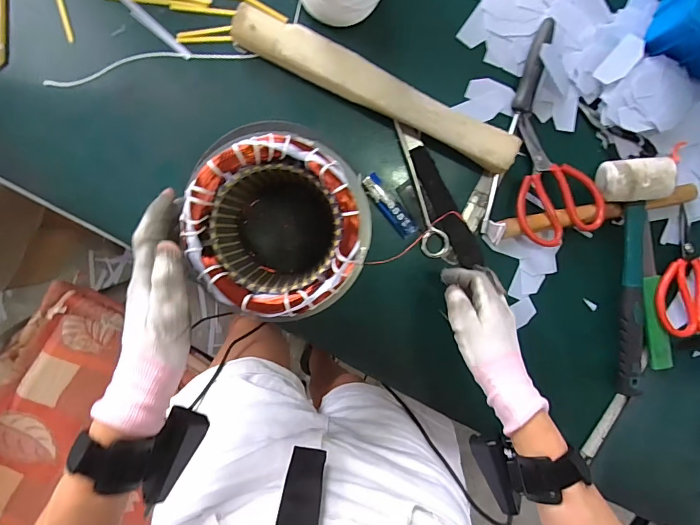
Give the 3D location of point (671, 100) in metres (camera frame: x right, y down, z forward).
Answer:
(0.367, -0.186, 0.466)

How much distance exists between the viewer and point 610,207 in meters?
0.488

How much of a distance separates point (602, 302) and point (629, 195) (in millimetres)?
135

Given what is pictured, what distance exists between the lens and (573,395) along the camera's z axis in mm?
529

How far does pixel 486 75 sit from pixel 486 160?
0.111 meters

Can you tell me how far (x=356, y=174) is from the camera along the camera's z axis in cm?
47.7

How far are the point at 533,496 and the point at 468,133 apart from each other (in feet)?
1.168

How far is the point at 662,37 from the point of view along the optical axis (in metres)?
0.446

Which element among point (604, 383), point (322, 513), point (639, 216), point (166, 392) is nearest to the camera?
point (166, 392)

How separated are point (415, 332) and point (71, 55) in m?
0.501

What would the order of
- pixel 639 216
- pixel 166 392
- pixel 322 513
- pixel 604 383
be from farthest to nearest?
pixel 604 383
pixel 639 216
pixel 322 513
pixel 166 392

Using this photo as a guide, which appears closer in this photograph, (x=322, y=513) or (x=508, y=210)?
(x=322, y=513)

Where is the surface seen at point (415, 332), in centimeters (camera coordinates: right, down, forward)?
(8.3, 8.8, 51.5)

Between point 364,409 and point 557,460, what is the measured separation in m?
0.263

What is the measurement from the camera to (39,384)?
645mm

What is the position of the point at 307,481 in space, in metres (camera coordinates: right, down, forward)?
(-0.037, 0.190, 0.353)

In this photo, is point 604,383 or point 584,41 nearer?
point 584,41

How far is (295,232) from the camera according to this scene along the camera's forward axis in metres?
0.462

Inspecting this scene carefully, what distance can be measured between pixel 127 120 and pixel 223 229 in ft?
0.576

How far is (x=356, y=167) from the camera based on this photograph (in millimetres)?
475

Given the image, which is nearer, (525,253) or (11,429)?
(525,253)

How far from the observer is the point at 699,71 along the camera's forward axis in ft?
1.538

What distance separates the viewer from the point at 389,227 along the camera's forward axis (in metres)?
0.482
